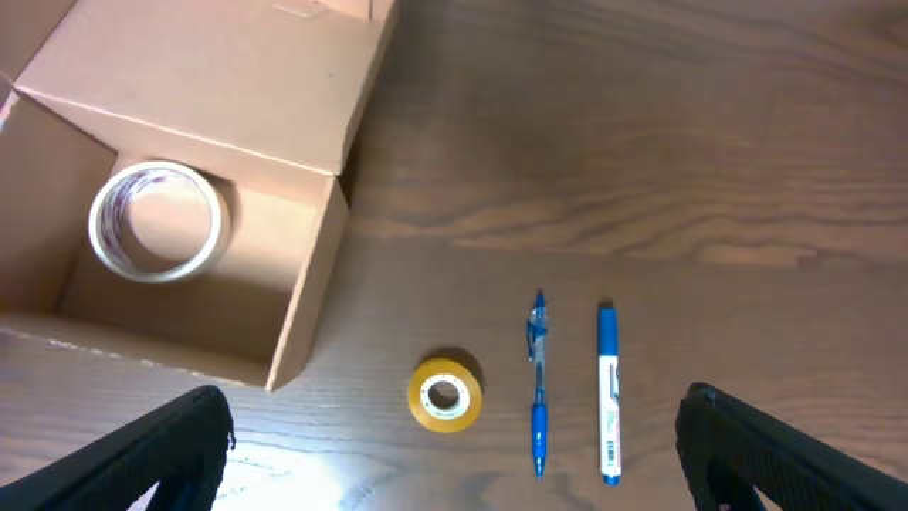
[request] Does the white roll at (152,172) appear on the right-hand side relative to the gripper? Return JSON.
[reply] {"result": false}
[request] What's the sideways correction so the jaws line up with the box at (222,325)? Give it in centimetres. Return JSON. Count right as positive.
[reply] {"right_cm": -17.6}
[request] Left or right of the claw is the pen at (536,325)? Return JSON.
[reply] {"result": "right"}
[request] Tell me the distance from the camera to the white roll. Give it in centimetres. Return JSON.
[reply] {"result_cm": 34.1}
